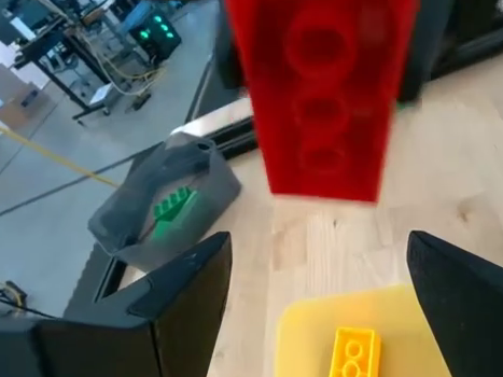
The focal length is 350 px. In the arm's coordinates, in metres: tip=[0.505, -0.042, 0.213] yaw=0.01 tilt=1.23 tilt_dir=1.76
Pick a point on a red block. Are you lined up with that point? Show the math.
Red block: pixel (323, 42)
Where the gripper would land if lowered vertically: (319, 252)
Gap right in the image: about 0.026 m
Gap up in the image: about -0.002 m
Image right, in the arm's axes = (cos(yaw), sin(yaw)) = (cos(0.01), sin(0.01)) = (1.000, 0.010)
Image up, in the arm's axes = (-sin(yaw), cos(yaw)) = (-0.010, 1.000)
Move = gap right * image right + gap up * image up = 0.026 * (1.000, 0.010) + (-0.002) * (-0.010, 1.000) = (0.026, -0.002) m
Target = tip + move = (0.505, -0.042) + (0.026, -0.002) = (0.531, -0.044) m
Length of the move = sqrt(0.026^2 + (-0.002)^2) = 0.026 m
Lined up (within 0.02 m)? 0.026 >= 0.02, so no
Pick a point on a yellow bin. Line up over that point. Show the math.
Yellow bin: pixel (381, 310)
Where the gripper would land if lowered vertically: (319, 252)
Gap right in the image: about -0.015 m, ignoring height (the point only appears right of the landing spot because of the viewpoint)
Gap up in the image: about 0.067 m, ignoring height (the point only appears below the landing spot because of the viewpoint)
Image right, in the arm's axes = (cos(yaw), sin(yaw)) = (cos(0.01), sin(0.01)) = (1.000, 0.010)
Image up, in the arm's axes = (-sin(yaw), cos(yaw)) = (-0.010, 1.000)
Move = gap right * image right + gap up * image up = -0.015 * (1.000, 0.010) + 0.067 * (-0.010, 1.000) = (-0.016, 0.067) m
Target = tip + move = (0.505, -0.042) + (-0.016, 0.067) = (0.489, 0.025) m
Length of the move = sqrt((-0.016)^2 + 0.067^2) = 0.069 m
Already lined up (within 0.02 m)? 0.069 >= 0.02, so no
